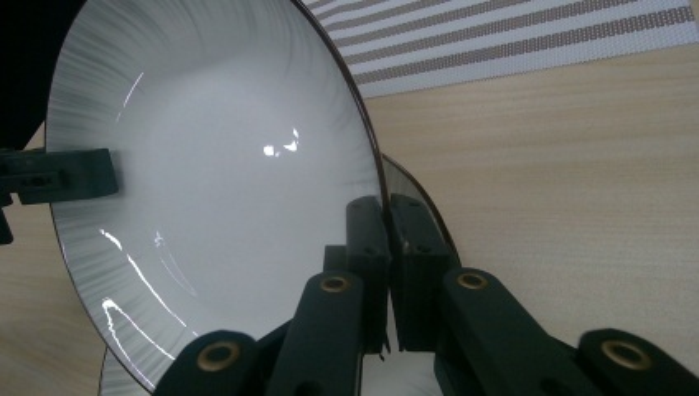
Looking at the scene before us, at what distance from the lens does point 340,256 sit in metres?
0.085

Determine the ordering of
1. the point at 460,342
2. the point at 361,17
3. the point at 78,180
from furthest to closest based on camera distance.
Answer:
the point at 361,17, the point at 78,180, the point at 460,342

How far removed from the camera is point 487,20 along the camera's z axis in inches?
9.24

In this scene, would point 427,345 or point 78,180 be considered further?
point 78,180

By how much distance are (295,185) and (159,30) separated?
8.7cm

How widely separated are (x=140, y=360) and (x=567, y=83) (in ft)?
0.845

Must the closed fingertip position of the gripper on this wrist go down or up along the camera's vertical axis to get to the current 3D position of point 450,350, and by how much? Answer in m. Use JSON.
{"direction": "down", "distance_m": 0.023}

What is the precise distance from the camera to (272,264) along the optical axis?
0.524 ft

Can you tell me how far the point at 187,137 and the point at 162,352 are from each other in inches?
4.13

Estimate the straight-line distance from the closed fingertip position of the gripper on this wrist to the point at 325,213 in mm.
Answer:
33

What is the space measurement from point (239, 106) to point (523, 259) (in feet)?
0.469

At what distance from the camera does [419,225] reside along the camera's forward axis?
8.8 cm

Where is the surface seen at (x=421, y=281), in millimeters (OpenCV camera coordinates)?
(15, 18, 75)

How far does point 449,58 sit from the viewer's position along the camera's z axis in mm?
233

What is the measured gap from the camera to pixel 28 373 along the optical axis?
27.3 cm

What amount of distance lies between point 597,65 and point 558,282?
0.119 meters

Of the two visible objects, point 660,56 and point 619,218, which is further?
point 660,56

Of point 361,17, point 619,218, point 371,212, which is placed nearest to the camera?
point 371,212

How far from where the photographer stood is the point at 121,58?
16.1cm

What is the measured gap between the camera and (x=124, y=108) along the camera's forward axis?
0.172 metres

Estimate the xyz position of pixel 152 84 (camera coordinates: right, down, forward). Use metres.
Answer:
(-0.092, -0.053, 0.167)

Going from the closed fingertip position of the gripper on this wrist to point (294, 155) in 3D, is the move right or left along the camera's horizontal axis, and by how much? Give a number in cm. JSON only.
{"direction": "left", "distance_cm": 3.1}

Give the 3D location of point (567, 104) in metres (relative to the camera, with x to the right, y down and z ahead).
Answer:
(0.113, -0.048, 0.183)

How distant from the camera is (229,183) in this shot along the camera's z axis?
167 mm

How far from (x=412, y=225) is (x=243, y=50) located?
0.101 m

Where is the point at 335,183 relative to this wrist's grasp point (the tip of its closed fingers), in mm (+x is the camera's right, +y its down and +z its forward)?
(-14, -12, 22)
